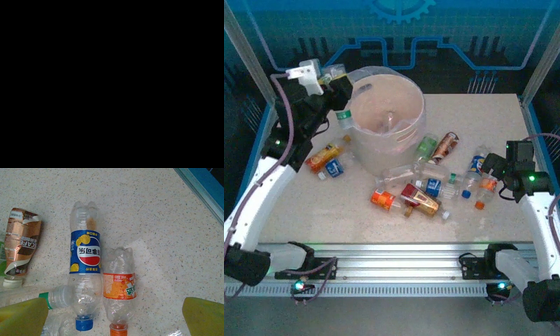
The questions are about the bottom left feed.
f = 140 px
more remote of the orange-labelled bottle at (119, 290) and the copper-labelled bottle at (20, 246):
copper-labelled bottle
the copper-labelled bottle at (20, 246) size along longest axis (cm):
16.3
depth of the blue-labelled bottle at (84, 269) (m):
0.231
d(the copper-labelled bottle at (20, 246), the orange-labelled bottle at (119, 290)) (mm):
215
